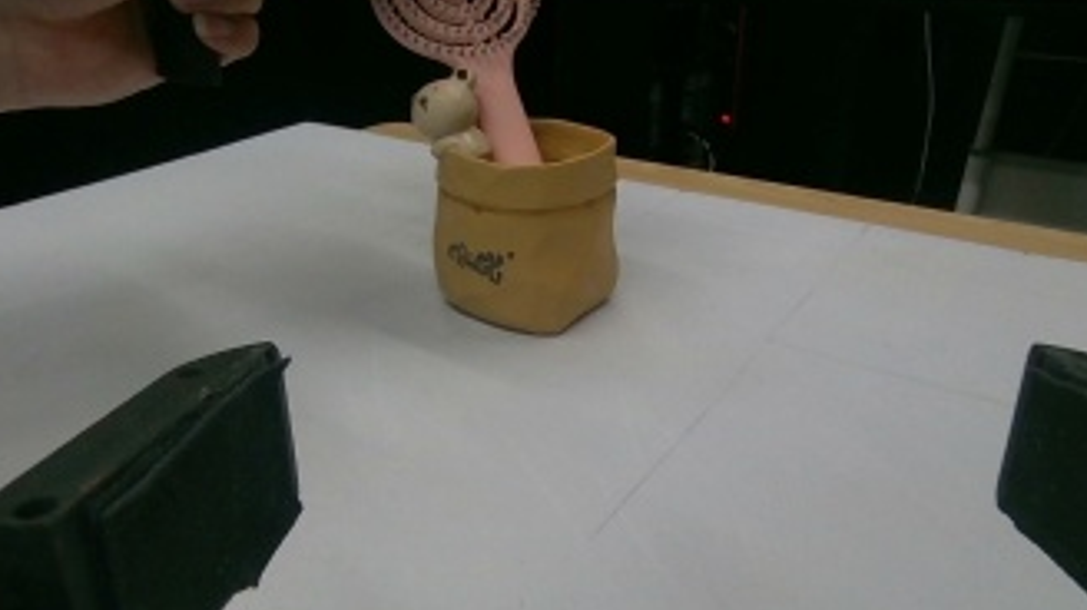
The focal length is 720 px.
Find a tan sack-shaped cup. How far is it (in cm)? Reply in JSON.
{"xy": [525, 217], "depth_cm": 29.0}
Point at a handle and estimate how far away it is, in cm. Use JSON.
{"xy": [190, 61], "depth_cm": 28.3}
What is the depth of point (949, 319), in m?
0.316
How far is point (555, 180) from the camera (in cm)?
28.5
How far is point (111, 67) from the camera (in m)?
0.279
